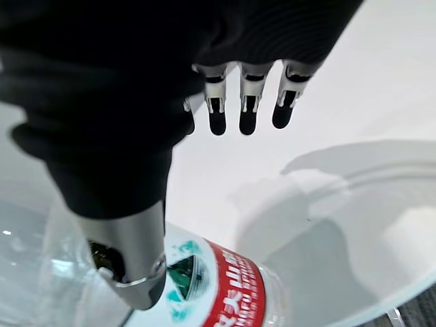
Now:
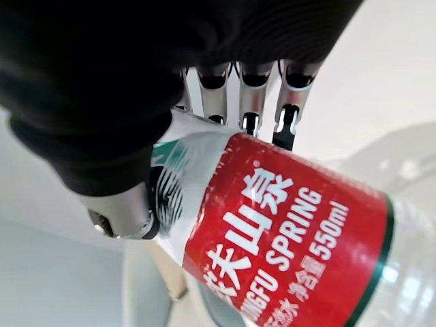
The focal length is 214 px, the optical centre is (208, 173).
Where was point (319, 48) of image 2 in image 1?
on the gripper
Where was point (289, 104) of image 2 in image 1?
on the gripper
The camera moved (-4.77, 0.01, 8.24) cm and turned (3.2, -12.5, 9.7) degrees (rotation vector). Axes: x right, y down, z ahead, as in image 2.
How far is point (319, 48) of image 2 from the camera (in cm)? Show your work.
Match in image 1: it moves with the camera, so can't triangulate
Estimated depth ≈ 6.4 cm
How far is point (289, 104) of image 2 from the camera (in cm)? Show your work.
Match in image 1: it moves with the camera, so can't triangulate
Estimated depth ≈ 12.4 cm
